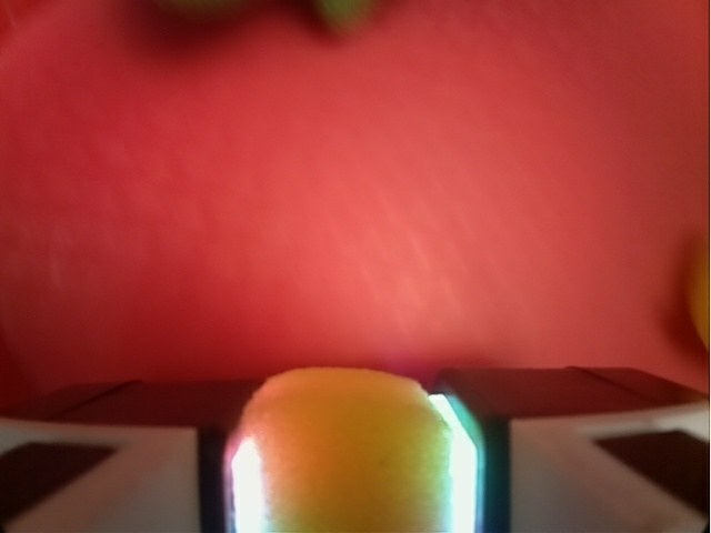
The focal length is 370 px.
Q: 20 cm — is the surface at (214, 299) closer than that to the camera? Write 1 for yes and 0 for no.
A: 1
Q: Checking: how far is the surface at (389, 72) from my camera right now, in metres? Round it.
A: ~0.08 m
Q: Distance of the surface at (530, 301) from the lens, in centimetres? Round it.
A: ~8 cm
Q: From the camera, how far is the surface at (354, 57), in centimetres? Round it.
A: ~8 cm
